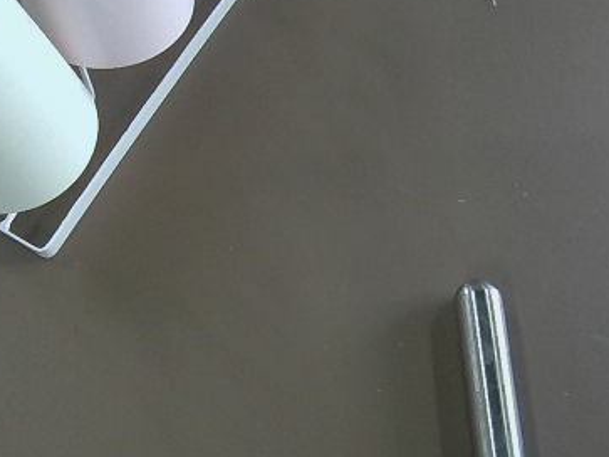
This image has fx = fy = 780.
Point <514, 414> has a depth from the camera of 37.7 centimetres.
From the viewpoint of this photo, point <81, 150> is 32.3 centimetres away.
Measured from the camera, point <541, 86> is 44.5 centimetres away.
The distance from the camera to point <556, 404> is 39.5 centimetres.
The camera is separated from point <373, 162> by 42.7 centimetres.
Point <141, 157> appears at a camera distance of 42.1 centimetres.
